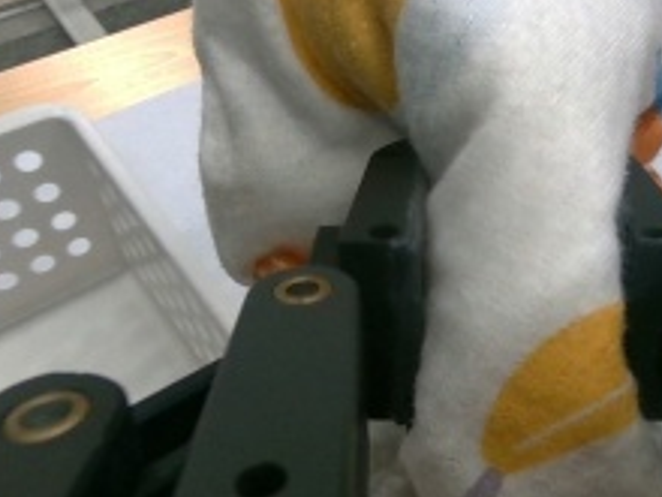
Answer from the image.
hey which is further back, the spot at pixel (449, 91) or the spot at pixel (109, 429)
The spot at pixel (449, 91) is further away.
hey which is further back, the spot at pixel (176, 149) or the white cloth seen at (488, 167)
The spot at pixel (176, 149) is further away.
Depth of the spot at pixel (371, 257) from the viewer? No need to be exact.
The camera is 3 inches from the spot at pixel (371, 257).
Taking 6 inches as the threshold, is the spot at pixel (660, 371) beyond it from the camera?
No.
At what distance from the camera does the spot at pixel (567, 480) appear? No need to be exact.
That's 3 inches.
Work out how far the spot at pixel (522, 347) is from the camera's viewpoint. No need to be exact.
About 3 inches from the camera.
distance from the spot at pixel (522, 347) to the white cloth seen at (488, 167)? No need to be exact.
Just about 1 inch.
